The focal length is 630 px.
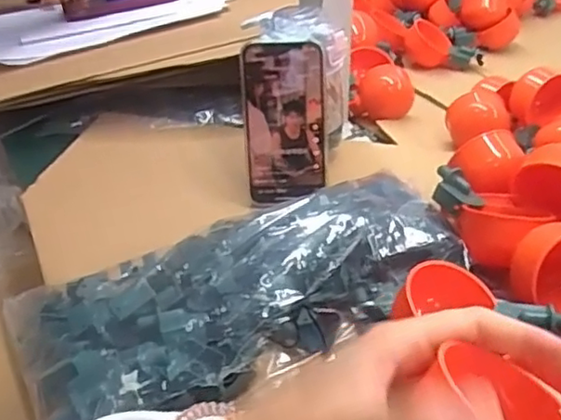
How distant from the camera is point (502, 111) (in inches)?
25.57

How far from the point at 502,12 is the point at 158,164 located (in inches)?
20.24

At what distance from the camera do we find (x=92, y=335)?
1.320 ft

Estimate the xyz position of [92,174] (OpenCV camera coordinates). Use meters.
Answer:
(-0.196, -0.038, 0.663)

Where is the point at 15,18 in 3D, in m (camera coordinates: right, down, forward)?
(-0.396, -0.289, 0.946)

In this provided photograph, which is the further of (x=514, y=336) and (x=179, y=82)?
(x=179, y=82)

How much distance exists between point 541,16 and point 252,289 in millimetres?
828

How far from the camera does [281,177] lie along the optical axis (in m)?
0.57

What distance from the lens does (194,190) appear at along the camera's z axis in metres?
0.66

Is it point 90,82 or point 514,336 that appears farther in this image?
point 90,82

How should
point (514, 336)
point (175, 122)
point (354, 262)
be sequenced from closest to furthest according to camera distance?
1. point (514, 336)
2. point (354, 262)
3. point (175, 122)

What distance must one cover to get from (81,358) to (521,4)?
33.63 inches

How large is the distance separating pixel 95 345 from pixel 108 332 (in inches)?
0.43

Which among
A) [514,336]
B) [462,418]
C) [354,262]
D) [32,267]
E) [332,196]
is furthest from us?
[32,267]

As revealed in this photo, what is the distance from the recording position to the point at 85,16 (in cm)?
87.8

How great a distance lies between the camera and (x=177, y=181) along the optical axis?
66.4 centimetres

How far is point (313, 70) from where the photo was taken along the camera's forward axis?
1.757 ft

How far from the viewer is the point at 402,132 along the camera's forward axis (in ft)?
2.29

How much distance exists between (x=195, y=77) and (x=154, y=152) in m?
0.13

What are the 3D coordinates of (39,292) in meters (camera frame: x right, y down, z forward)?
(-0.174, 0.059, 0.464)

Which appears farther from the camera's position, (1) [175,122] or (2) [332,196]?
(1) [175,122]

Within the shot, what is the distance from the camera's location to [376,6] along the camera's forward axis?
3.012 feet

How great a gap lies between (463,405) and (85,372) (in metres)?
0.26
